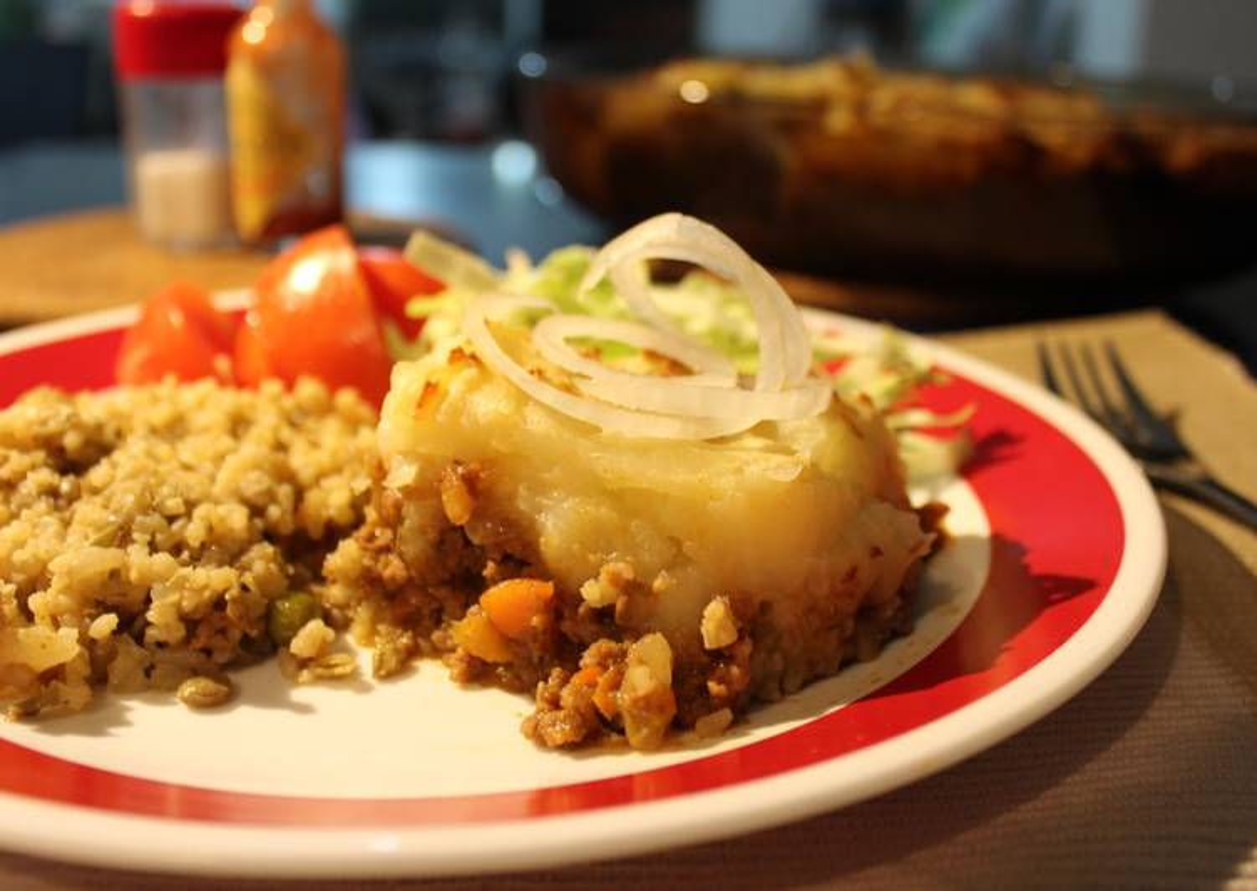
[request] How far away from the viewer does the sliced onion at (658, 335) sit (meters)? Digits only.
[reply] 0.350
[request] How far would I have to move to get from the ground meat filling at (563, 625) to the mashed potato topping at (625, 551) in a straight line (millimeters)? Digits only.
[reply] 17
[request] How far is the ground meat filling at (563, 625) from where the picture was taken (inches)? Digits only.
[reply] 12.8
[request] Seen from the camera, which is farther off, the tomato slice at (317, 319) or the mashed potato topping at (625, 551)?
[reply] tomato slice
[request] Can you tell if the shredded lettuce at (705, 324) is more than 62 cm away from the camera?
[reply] no
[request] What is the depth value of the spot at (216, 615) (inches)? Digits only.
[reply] 13.0
